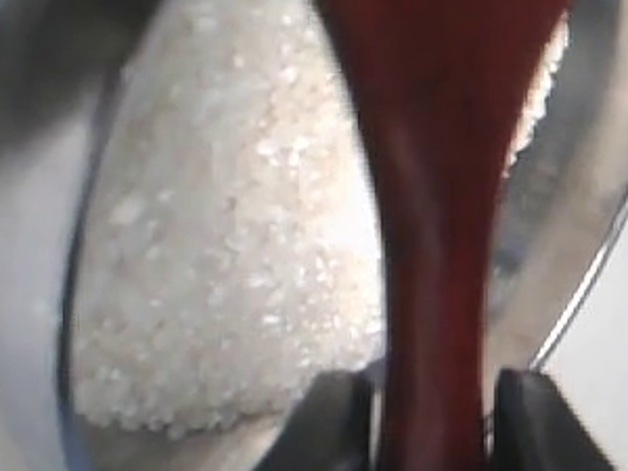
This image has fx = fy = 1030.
The spot at pixel (518, 308) is more remote from the camera than the spot at pixel (114, 333) by 54 mm.
The spot at pixel (402, 436) lies at roughly 106 mm from the camera.
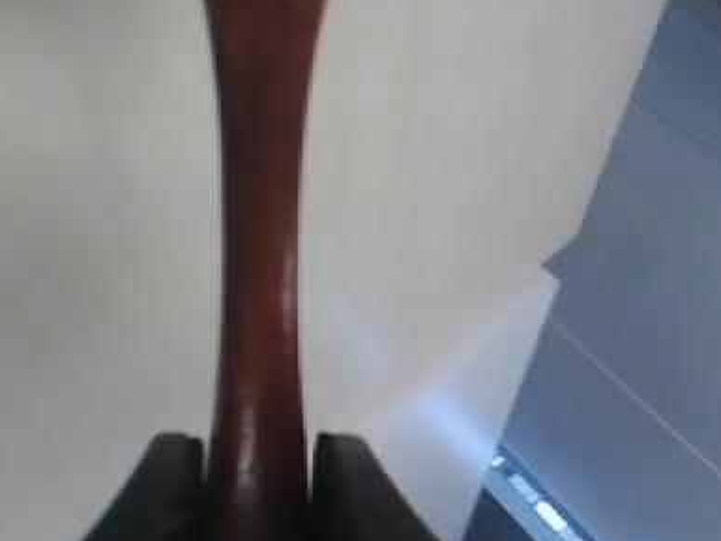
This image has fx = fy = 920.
The spot at pixel (381, 103) is more remote from the camera than the reddish-brown spoon handle near (263, 182) by 240 mm.
The spot at pixel (538, 107) lies at roughly 443 mm from the camera.
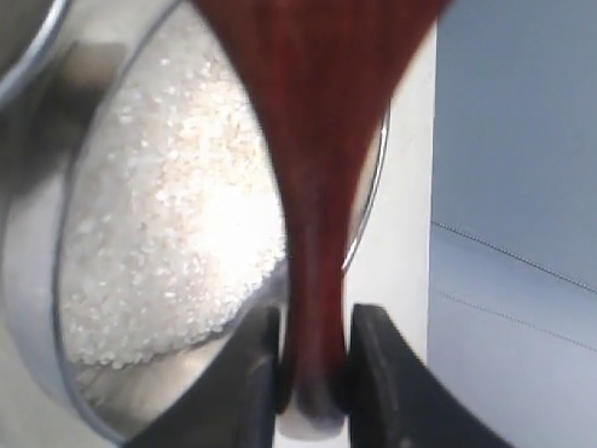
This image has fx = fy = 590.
The spot at pixel (513, 390) is more remote from the camera than the spot at pixel (229, 290) by 935 mm.
The spot at pixel (367, 347) lies at roughly 98 mm from the camera.
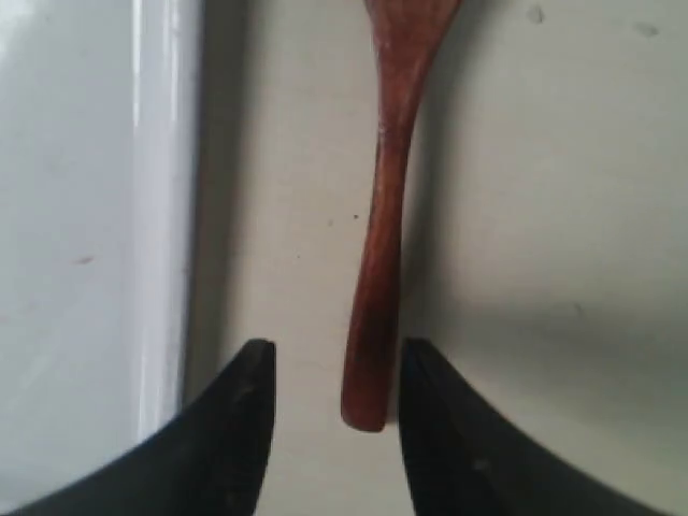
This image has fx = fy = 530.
The spot at pixel (684, 87) lies at roughly 128 mm from the camera.
